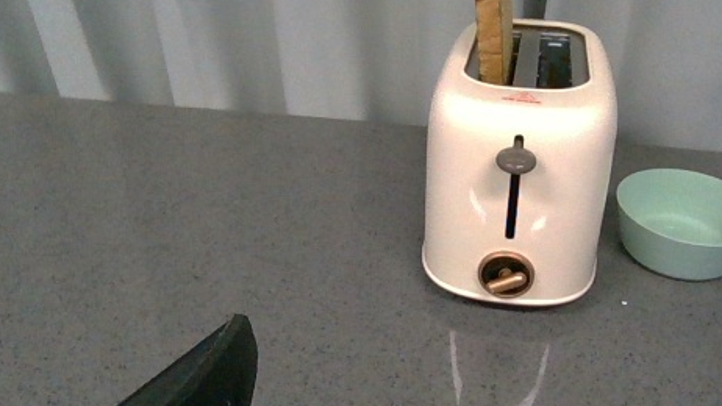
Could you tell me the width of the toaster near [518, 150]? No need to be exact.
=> 0.12 m
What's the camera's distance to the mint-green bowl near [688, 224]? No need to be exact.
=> 0.57 m
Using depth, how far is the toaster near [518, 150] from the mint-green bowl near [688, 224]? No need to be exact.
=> 0.27 m
